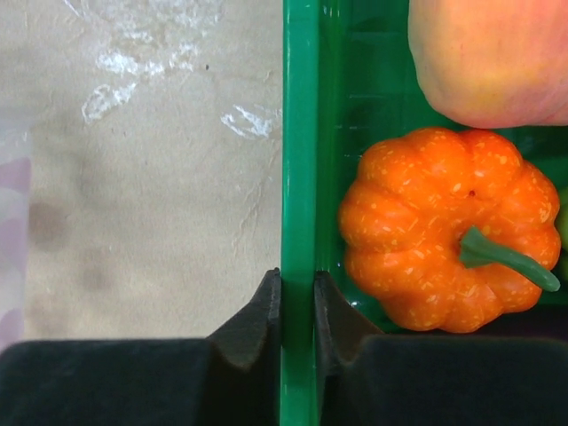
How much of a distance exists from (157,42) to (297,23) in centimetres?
9.9

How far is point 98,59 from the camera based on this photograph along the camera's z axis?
0.197m

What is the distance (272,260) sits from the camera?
19.9 centimetres

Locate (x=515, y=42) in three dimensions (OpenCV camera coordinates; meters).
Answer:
(0.065, -0.048, 0.105)

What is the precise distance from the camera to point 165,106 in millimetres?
195

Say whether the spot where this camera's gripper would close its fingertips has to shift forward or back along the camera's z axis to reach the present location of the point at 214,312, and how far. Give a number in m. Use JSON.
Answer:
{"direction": "forward", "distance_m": 0.061}

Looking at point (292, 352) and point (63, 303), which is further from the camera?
point (63, 303)

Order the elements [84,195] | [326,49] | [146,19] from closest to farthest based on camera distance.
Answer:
[326,49] < [146,19] < [84,195]

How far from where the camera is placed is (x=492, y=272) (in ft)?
0.458

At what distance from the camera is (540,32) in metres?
0.102

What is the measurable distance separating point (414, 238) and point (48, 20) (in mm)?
204

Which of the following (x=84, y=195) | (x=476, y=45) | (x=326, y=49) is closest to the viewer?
(x=476, y=45)

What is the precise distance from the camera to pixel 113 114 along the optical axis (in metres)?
0.200

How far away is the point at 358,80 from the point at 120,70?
0.387 feet

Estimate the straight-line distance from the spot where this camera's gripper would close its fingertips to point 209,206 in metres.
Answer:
0.075

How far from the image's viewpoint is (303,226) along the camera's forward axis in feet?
0.417

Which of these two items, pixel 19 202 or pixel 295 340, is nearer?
pixel 295 340

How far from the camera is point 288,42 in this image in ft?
0.399

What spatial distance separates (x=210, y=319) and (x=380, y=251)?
110 millimetres

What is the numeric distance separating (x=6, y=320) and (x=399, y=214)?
0.233 metres

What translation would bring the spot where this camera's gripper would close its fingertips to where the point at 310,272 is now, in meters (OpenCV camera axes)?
(0.003, -0.008, -0.020)

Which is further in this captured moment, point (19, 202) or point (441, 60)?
point (19, 202)

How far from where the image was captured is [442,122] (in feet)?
0.547

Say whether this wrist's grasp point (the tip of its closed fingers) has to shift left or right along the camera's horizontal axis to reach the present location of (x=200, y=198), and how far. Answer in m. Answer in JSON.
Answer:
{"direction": "left", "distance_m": 0.049}

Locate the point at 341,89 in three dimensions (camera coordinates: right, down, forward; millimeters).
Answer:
(26, -55, 171)

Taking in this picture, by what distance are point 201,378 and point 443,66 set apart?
117 mm

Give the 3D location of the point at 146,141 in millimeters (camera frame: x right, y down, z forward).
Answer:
(-69, -36, 200)
